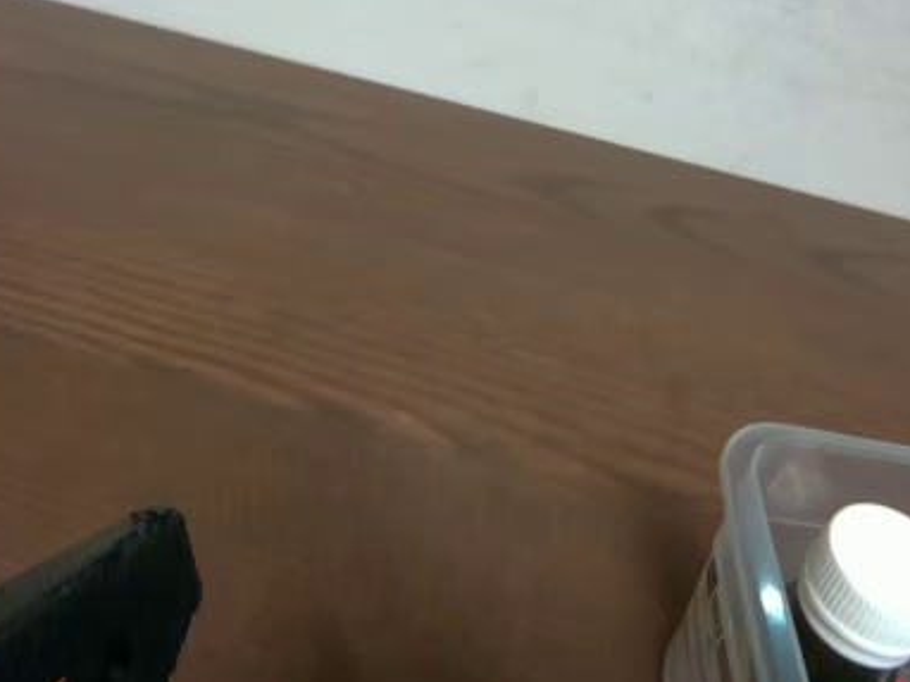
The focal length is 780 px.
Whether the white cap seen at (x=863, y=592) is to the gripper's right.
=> yes
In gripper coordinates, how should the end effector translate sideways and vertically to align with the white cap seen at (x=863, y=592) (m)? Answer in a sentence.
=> The sideways and vertical offset from the gripper's axis to the white cap seen at (x=863, y=592) is 0.067 m right and 0.059 m down.
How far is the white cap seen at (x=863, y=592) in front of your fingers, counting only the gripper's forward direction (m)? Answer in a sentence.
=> Projected onto the approach axis, the distance from the fingertips to the white cap seen at (x=863, y=592) comes to 0.044 m.
